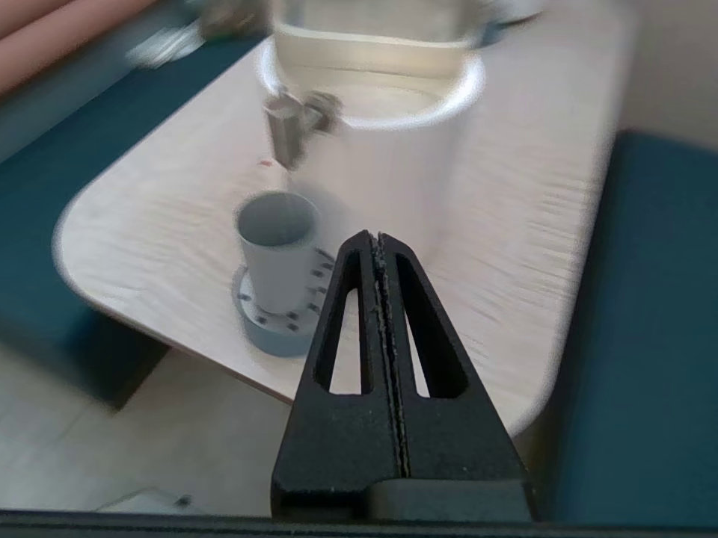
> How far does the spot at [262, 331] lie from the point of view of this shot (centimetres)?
Maybe 48.5 centimetres.
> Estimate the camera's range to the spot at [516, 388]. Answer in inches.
Its depth is about 20.1 inches.
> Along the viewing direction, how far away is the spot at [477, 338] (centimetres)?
Somewhere near 54.5 centimetres.
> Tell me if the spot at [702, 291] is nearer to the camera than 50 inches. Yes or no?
Yes
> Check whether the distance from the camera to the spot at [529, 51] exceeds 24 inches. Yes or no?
Yes
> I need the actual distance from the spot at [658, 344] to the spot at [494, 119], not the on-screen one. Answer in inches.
About 20.0 inches.
